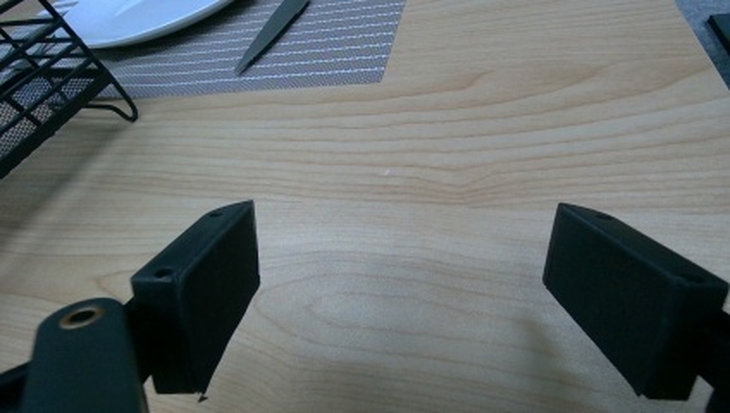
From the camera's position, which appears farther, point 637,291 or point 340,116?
point 340,116

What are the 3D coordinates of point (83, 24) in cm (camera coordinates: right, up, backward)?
(-24.8, 16.0, -32.8)

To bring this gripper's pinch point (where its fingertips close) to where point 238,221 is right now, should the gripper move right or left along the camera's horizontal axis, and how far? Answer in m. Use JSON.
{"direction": "left", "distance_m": 0.038}

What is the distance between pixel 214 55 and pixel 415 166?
186 millimetres

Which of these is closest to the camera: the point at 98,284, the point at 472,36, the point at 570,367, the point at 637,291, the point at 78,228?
the point at 637,291

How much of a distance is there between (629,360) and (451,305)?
5.4 cm

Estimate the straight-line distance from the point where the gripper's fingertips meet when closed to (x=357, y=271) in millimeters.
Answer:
29

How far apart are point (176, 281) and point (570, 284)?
83 mm

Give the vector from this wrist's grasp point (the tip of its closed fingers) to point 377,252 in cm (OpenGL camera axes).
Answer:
(-0.4, -1.0, -2.4)

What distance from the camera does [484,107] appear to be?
171 millimetres

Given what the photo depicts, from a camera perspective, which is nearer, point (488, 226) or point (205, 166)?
point (488, 226)

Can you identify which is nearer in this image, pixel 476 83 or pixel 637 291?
pixel 637 291

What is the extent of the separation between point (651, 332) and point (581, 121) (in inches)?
4.47

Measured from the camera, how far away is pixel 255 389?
0.115m

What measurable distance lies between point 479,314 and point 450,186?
0.171 feet

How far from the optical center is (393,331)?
11.8 cm

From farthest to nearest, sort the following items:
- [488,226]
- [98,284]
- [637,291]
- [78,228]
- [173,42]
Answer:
[173,42] → [78,228] → [98,284] → [488,226] → [637,291]

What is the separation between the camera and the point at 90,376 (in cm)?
4.8

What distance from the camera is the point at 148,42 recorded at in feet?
0.993

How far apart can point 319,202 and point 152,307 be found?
0.319ft

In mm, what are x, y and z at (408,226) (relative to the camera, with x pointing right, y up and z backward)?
(17, -8, -140)

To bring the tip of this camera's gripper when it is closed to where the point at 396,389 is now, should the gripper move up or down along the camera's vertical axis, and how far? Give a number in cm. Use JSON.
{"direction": "down", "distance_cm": 4.6}

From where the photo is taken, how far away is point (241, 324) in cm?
13.0

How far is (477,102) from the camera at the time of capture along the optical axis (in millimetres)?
174

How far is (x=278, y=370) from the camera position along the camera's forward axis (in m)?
0.117

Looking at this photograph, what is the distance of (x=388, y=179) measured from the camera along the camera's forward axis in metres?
0.157

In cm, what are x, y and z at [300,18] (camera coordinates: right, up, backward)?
(-4.6, 13.6, -27.0)
